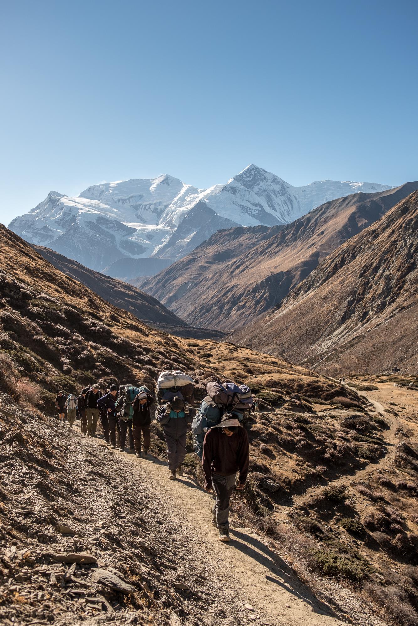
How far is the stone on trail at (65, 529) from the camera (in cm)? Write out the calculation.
Edge pixels: (57, 525), (78, 534)
Actual span ≈ 25.2 cm
Span in the image = √((78 − 57)² + (534 − 525)²) = 23 px
Focal length ≈ 400 px
Depth = focal length × actual span ÷ span in the image = 400 × 25.2 ÷ 23 = 438.3 cm
